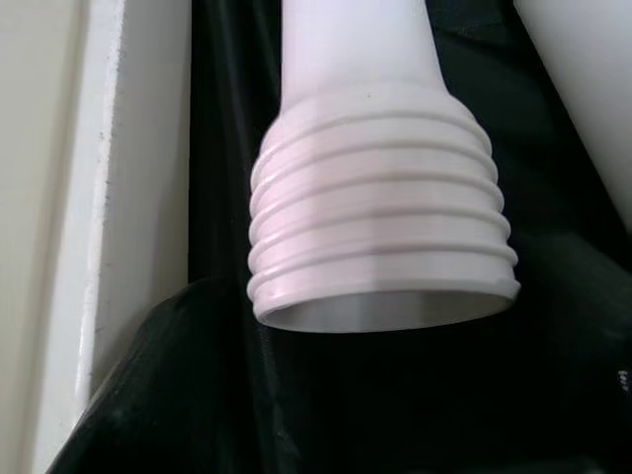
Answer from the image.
Prompt: Can you tell if the spot at (554, 28) is more than 14cm away from the camera?
A: Yes B: No
Response: B

Prompt: Less than 3cm between the lens and the spot at (279, 300)?
A: No B: Yes
Response: A

Prompt: Of the two, the spot at (54, 224) and the spot at (384, 210), which is closest to the camera?
A: the spot at (54, 224) B: the spot at (384, 210)
Response: B

